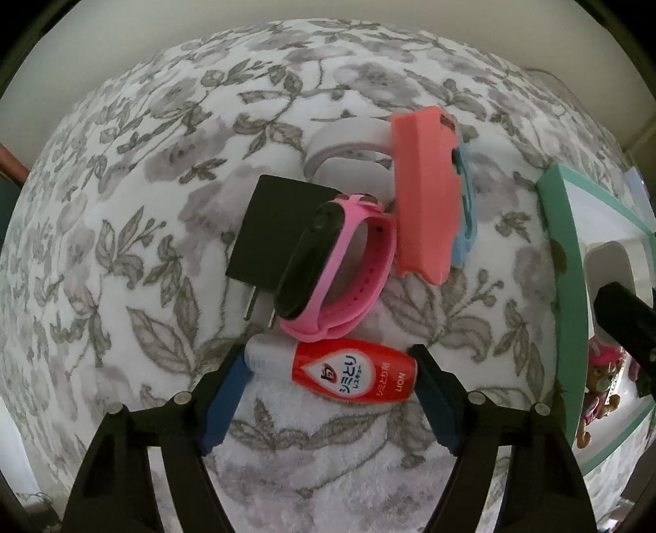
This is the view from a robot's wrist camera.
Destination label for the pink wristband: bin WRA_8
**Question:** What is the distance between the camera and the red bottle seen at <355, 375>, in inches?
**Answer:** The z-distance from the camera to the red bottle seen at <355, 375> is 3.9in.

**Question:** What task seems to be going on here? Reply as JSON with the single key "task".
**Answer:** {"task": "picking up a small item from a pile on a floral cloth"}

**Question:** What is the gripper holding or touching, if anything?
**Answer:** The gripper's jaws are around the small red and white glue bottle.

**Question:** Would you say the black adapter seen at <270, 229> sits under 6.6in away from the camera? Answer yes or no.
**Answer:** yes

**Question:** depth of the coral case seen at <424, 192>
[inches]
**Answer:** Looking through the camera, the coral case seen at <424, 192> is about 3.2in away.

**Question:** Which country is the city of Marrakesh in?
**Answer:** Marrakesh is in Morocco.

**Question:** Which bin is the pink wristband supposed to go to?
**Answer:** The pink wristband should go to bin WRA_8.

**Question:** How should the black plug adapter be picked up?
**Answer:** By its body, avoiding the prongs

